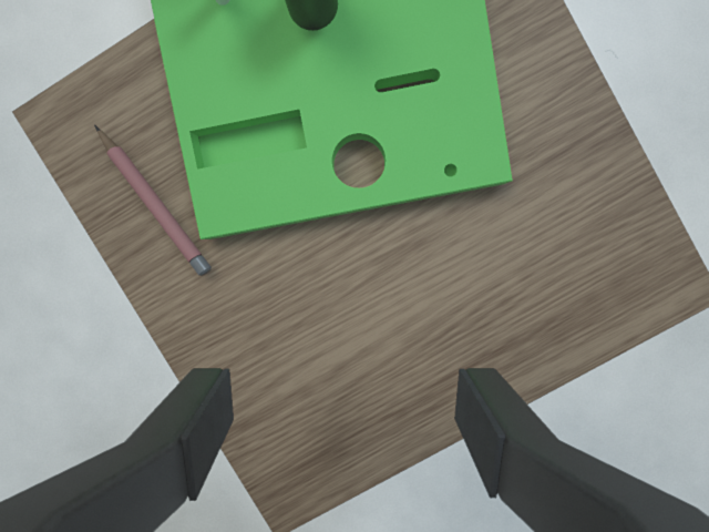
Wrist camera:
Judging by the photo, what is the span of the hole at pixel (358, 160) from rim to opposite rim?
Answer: about 0.026 m
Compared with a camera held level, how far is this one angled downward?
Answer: about 86 degrees
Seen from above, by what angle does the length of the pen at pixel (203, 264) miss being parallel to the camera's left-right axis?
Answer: about 54 degrees
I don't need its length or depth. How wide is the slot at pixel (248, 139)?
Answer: about 0.018 m
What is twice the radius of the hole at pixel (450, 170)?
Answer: about 0.006 m
